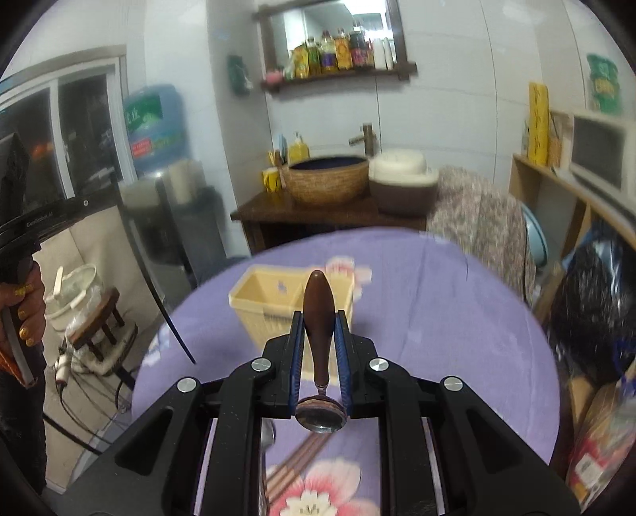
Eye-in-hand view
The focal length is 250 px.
Does the spot at pixel (262, 235) appear deeper in the image than the spot at pixel (270, 357)? Write 1 for yes and 0 for no.
1
Where along the depth axis is the spot at pixel (422, 354), counting from the camera (metres)?
0.340 m
the spot at pixel (440, 275) further from lens than the spot at pixel (268, 392)
Write 1 for yes and 0 for no.
1
